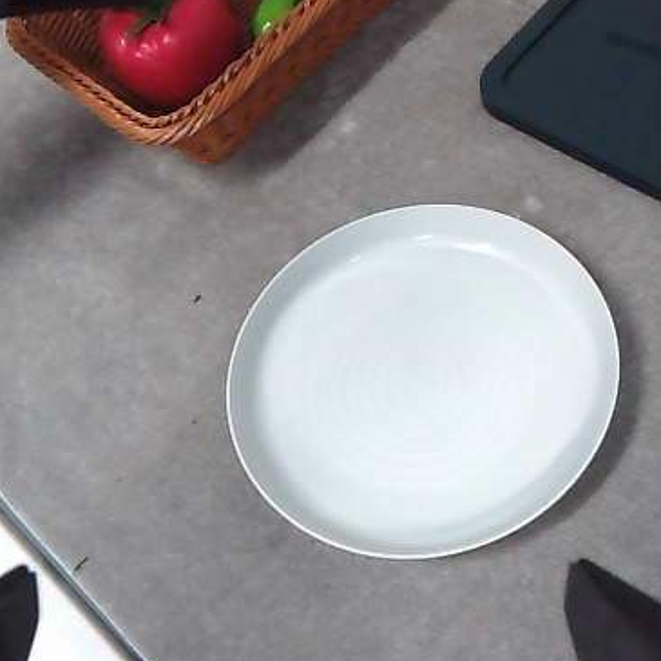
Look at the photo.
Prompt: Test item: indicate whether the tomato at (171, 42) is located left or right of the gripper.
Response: left

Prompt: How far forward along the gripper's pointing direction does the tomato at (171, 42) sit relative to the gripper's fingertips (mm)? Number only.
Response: 415

